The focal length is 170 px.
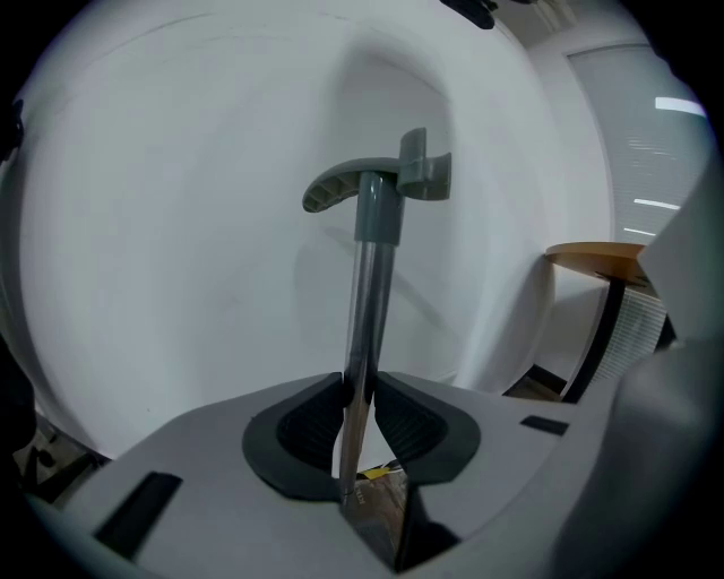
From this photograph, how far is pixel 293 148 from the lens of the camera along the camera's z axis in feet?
0.442

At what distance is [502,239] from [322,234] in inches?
14.65

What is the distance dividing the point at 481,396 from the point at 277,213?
20.1 cm

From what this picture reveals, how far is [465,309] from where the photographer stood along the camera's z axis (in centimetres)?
29.0

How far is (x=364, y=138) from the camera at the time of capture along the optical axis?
0.157 m

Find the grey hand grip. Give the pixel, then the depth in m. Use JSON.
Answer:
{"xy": [379, 180], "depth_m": 0.071}

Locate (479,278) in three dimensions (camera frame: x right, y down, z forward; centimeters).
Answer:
(22.5, -2.2, 28.8)

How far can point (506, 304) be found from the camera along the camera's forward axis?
1.210ft

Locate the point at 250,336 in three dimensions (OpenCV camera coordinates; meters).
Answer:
(-0.118, 0.049, 0.161)

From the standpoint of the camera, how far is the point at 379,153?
167 millimetres

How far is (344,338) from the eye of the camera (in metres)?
0.204

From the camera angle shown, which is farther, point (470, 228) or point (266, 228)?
point (470, 228)

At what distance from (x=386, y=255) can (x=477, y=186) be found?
0.301m

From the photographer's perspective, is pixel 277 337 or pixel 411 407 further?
pixel 277 337

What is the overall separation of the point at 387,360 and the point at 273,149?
0.293 meters

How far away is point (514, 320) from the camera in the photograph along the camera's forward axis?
0.422 m

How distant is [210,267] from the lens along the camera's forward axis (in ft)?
0.434
